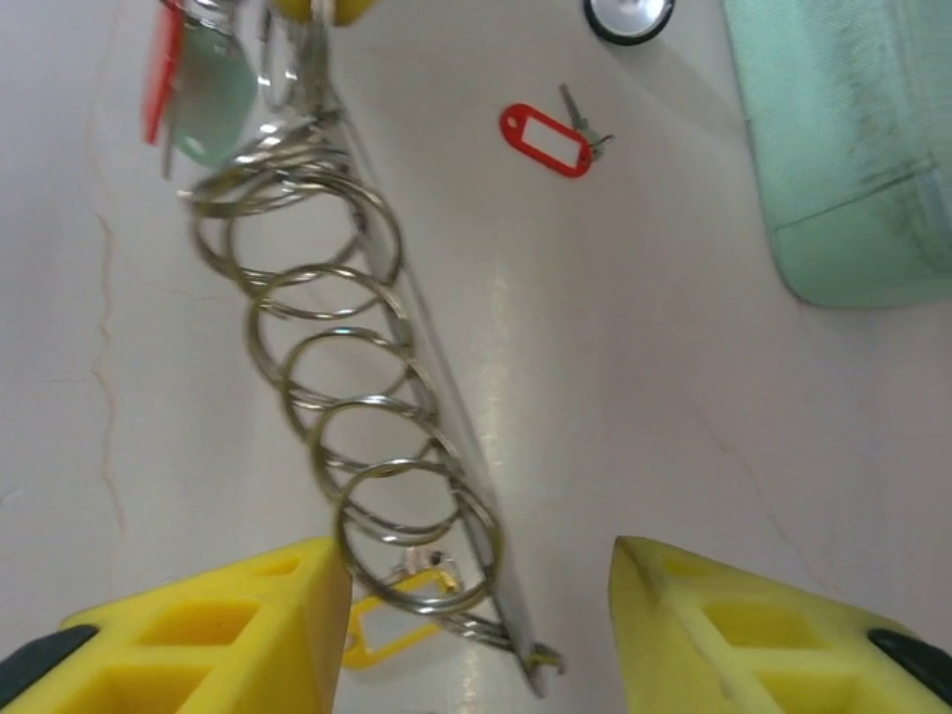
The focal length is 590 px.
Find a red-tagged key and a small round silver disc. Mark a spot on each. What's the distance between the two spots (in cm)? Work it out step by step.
Red-tagged key: at (530, 133), depth ≈ 26.6 cm
Small round silver disc: at (622, 30), depth ≈ 29.5 cm
Gap across the image ≈ 8.1 cm
Depth gap = 29.5 - 26.6 = 2.9 cm
Distance = √(gap across the image² + depth gap²) = √(8.1² + 2.9²) = 8.6 cm
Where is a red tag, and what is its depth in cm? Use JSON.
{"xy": [167, 43], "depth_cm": 19.6}
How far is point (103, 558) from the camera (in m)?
0.169
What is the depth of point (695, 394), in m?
0.296
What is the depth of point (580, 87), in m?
0.289
